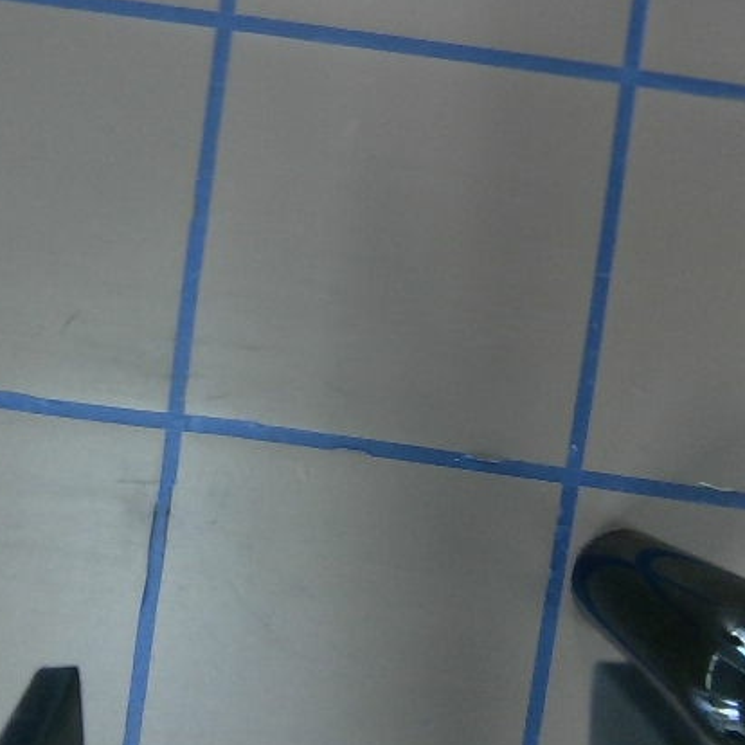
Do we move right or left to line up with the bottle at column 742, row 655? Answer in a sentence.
To reach the bottle at column 742, row 655, the hand has to go right.
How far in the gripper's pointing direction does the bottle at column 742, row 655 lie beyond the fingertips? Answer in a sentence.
Counting only the direction the gripper points, the bottle at column 742, row 655 is ahead of the jaw tips by 17.6cm.
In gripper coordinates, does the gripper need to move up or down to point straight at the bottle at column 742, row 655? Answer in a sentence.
To aim directly at the bottle at column 742, row 655, the end effector must shift, in its own frame, down.
